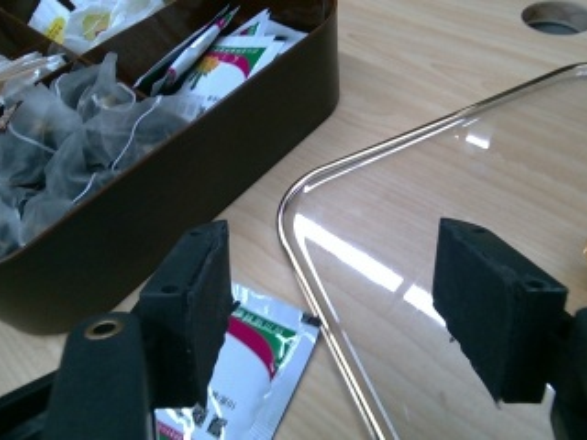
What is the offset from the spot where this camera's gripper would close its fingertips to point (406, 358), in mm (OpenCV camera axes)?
(38, 53, 58)

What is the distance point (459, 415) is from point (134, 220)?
0.523 feet

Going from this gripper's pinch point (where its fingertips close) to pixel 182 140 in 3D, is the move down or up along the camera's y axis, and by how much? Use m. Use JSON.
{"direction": "up", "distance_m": 0.042}

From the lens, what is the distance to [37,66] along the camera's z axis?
0.25 meters

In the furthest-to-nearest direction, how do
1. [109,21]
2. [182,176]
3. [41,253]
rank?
[109,21]
[182,176]
[41,253]

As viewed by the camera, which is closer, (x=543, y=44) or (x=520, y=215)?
(x=520, y=215)

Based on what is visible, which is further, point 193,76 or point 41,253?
point 193,76

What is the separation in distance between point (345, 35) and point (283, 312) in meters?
0.24

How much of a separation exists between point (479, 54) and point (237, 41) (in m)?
0.17

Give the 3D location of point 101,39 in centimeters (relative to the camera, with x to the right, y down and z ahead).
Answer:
(-13.0, -12.3, 27.2)

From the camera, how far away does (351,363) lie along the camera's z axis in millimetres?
172

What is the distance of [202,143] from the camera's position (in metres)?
0.19

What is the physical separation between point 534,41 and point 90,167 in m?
0.31

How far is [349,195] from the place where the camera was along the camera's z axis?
0.23 metres

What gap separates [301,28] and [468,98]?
12.3 centimetres

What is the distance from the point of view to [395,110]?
26.1 cm

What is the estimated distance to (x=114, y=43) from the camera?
260 millimetres

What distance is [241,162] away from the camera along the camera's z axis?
0.22 m

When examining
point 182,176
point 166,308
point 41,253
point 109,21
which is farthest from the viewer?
point 109,21

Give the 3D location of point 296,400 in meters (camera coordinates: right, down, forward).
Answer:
(0.001, 0.076, 0.166)

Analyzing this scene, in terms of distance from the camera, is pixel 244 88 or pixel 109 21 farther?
pixel 109 21

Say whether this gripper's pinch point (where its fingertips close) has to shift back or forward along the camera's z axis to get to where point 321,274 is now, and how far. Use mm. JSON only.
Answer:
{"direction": "forward", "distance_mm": 87}

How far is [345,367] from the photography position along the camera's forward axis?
0.17 meters

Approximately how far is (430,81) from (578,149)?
10.2cm

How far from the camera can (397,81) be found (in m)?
0.28

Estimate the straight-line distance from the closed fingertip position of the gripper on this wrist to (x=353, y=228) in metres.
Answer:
0.10

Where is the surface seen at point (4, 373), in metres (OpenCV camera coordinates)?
(-0.138, 0.073, 0.191)
